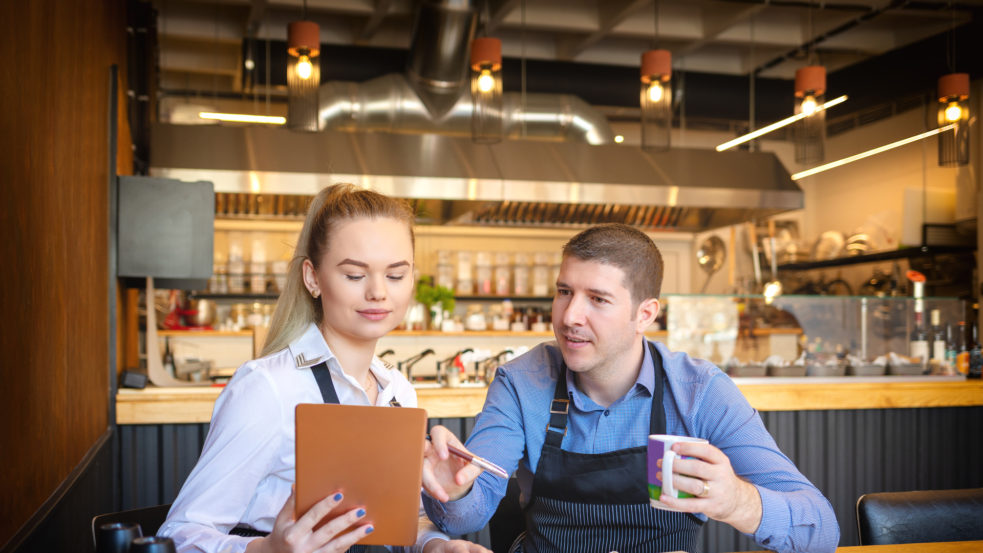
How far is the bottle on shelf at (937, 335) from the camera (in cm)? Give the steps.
Endpoints: (937, 309), (938, 363)
True size: about 29.9 cm
Size in the image = sqrt((938 - 937)^2 + (363 - 309)^2) = 54 px
Focal length: about 680 px
Distance from the camera = focal length * true size / size in the image = 680 * 29.9 / 54 = 376.5 cm
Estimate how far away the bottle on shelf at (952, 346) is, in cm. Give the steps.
Endpoints: (952, 324), (951, 374)
True size: about 27.4 cm
Size in the image = sqrt((952 - 951)^2 + (374 - 324)^2) = 50 px
Distance from the camera = focal length * true size / size in the image = 680 * 27.4 / 50 = 372.6 cm
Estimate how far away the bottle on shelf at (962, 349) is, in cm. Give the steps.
Endpoints: (962, 321), (962, 374)
True size: about 29.3 cm
Size in the image = 374 - 321 = 53 px
Distance from the camera = focal length * true size / size in the image = 680 * 29.3 / 53 = 375.9 cm
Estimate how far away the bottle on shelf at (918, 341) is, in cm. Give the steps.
Endpoints: (920, 311), (923, 364)
True size: about 28.8 cm
Size in the image = sqrt((923 - 920)^2 + (364 - 311)^2) = 53 px
Distance from the camera = focal length * true size / size in the image = 680 * 28.8 / 53 = 369.5 cm
